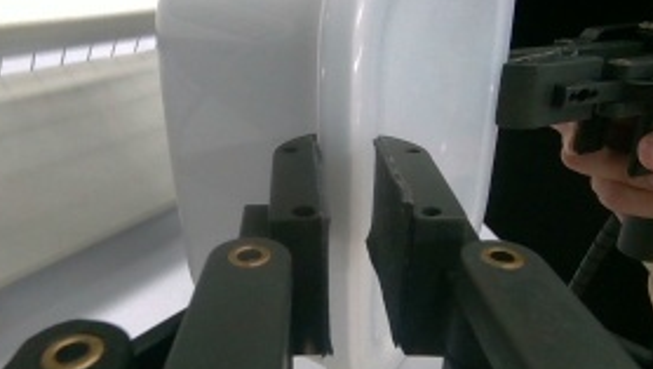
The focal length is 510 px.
1. The spot at pixel 19,212 closer than 14 cm to the lens?
a: No b: Yes
a: No
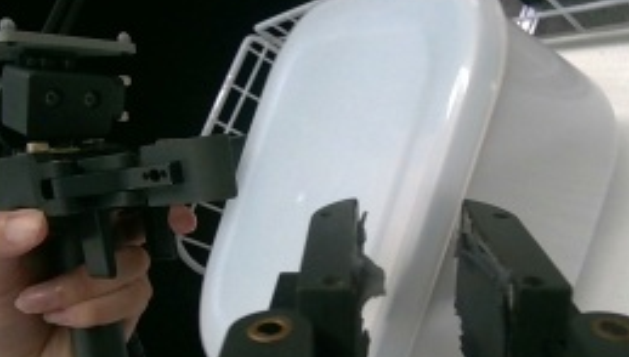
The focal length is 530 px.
2. The spot at pixel 297,178 closer than 30 cm to the lens?
a: Yes b: No
a: Yes
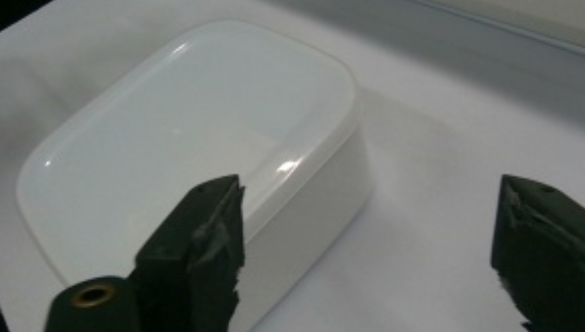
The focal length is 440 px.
3. The spot at pixel 500,11 closer than 50 cm to the lens?
a: No b: Yes
b: Yes
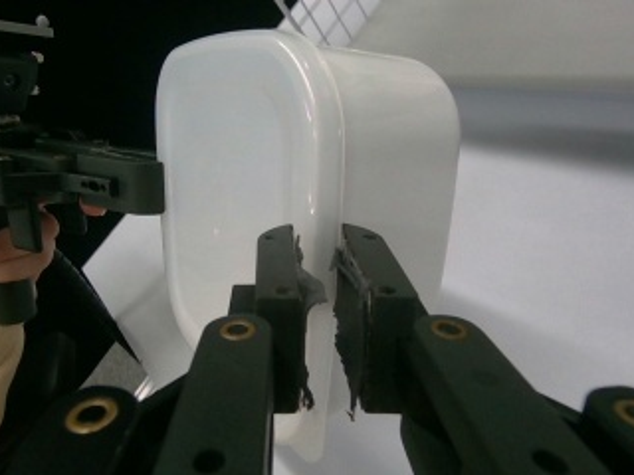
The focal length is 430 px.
4. The spot at pixel 280,289 closer than 4.8 cm to the lens?
a: No b: Yes
a: No
